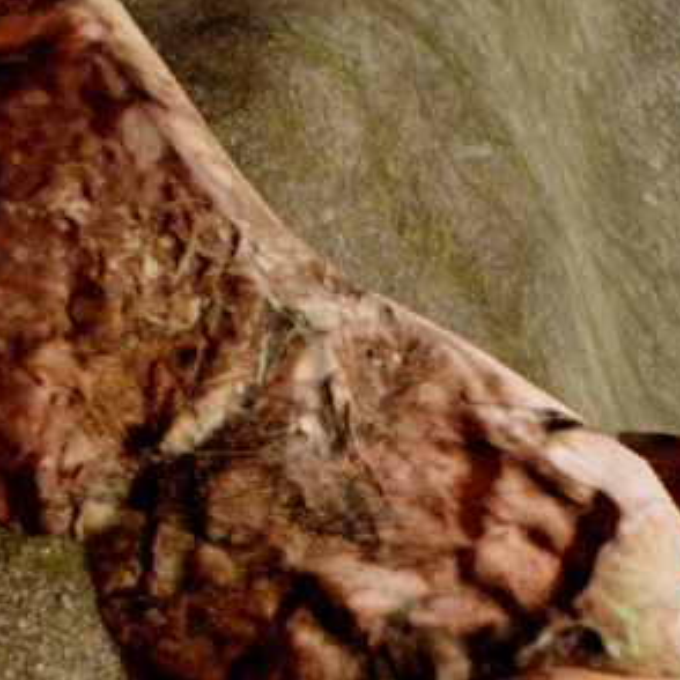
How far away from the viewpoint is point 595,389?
12.3 m

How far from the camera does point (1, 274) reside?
6247mm

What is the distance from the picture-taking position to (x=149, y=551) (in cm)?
556

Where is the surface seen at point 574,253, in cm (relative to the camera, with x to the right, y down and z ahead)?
(444, -154, 1415)

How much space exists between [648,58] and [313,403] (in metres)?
40.2

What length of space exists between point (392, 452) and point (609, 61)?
104 ft

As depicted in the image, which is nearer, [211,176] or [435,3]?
[211,176]

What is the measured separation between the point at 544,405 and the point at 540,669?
2.91 metres

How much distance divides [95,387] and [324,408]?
1881 millimetres

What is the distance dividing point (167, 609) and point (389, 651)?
5.47 ft

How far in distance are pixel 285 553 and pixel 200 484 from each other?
930 millimetres

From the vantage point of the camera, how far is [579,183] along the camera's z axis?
2203 centimetres

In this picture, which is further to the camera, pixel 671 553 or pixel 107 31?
pixel 107 31

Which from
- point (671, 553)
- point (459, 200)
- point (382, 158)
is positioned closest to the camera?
point (671, 553)

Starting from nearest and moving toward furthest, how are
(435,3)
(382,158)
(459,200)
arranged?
(382,158) → (459,200) → (435,3)

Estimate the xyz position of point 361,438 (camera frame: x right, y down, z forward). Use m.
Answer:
(0.21, 0.91, 6.57)

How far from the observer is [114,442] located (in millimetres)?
5937

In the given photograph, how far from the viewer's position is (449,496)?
6.19 m

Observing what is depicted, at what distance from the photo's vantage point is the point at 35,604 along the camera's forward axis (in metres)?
5.13

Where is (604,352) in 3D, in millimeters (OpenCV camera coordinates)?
(4954, 302, 13681)

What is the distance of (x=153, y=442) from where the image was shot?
6030 mm

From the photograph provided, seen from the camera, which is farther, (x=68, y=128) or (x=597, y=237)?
(x=597, y=237)

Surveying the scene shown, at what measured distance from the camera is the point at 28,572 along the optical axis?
5287 mm
